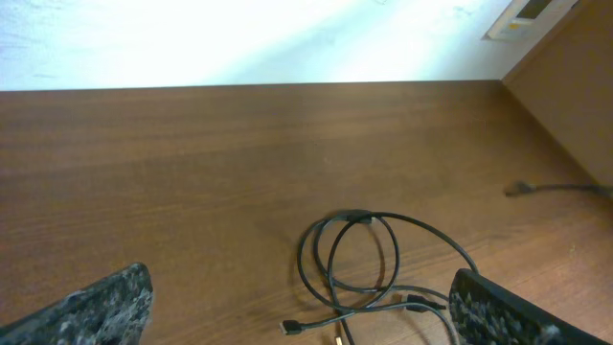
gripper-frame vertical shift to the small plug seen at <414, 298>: 0.285 metres down
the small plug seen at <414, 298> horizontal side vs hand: Right
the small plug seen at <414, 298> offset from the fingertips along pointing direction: 0.249 metres
